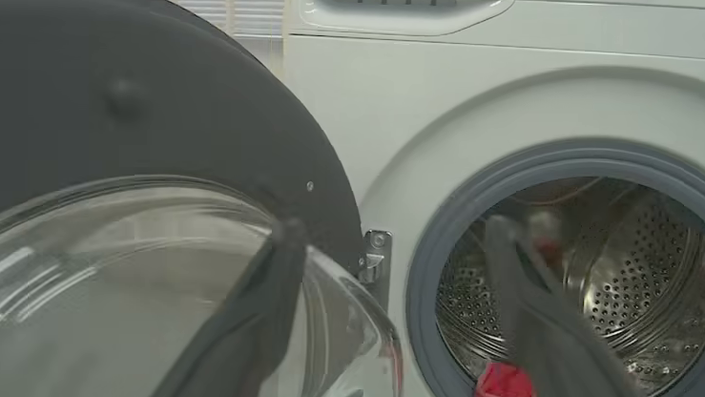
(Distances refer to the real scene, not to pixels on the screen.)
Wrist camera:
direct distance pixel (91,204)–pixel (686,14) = 431 millimetres
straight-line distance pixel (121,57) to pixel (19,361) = 128 millimetres
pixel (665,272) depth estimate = 685 millimetres
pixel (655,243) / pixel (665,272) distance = 49 millimetres
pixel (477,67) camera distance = 398 millimetres
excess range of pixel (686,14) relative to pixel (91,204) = 136 millimetres
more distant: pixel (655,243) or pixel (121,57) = pixel (655,243)
